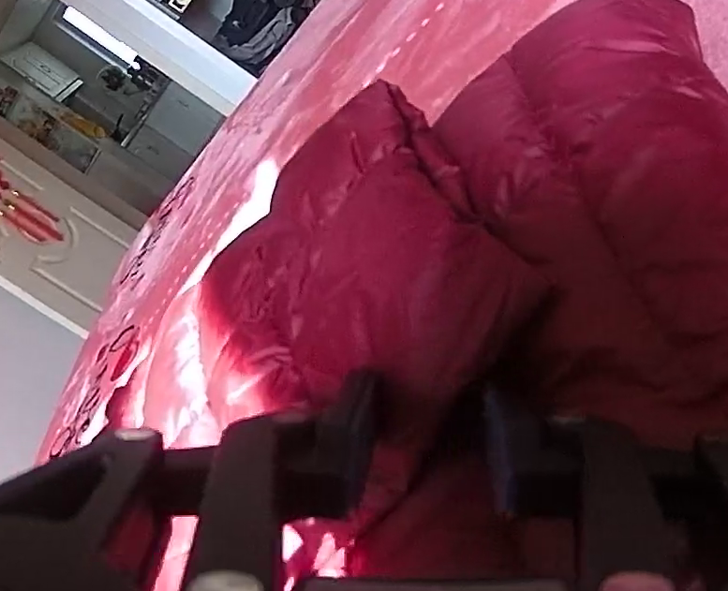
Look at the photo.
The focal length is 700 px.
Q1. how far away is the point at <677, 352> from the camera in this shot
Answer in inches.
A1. Roughly 4.7 in

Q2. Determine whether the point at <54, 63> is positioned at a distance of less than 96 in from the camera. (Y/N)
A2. N

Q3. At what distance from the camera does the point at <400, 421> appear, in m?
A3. Roughly 0.126 m

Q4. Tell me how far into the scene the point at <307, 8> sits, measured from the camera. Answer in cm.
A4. Roughly 224.7 cm

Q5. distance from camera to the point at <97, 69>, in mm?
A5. Roughly 5867 mm

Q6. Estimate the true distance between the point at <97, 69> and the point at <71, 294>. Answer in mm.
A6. Roughly 4081 mm

